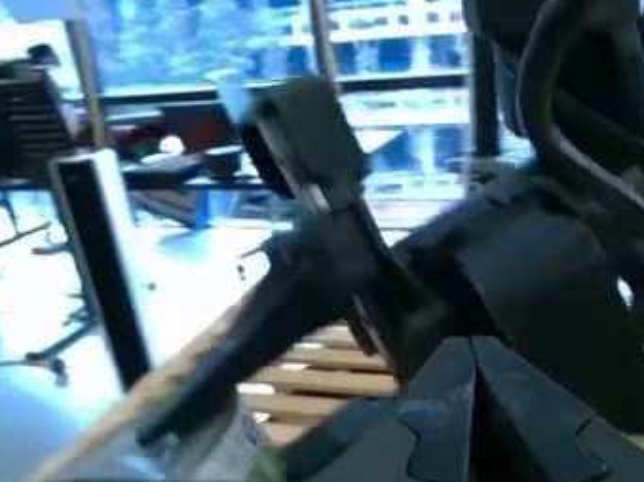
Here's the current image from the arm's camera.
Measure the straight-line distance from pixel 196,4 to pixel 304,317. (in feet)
That's roughly 12.2ft.

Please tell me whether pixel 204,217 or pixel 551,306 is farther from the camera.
Pixel 204,217 is the more distant one.

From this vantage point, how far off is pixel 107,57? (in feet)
Approximately 12.6ft.

